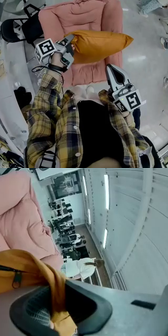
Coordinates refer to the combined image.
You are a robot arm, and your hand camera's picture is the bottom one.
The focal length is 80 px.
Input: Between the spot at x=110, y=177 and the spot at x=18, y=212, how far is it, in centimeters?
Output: 350.5
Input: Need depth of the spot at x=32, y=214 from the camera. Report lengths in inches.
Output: 11.3
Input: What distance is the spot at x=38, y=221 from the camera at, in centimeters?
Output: 33.2
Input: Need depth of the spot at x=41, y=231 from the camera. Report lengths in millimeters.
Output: 366
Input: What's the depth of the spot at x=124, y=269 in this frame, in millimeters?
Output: 3601
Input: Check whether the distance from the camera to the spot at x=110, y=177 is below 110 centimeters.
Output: no
